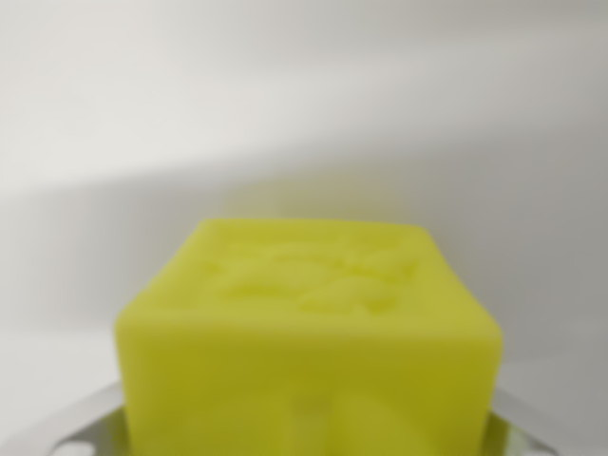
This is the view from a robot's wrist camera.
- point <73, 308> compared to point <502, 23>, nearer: point <502, 23>
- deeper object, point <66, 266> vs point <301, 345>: point <66, 266>
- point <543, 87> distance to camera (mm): 113
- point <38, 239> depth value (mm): 127
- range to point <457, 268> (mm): 127
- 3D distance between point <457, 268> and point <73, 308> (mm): 104
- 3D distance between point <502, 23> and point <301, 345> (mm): 86
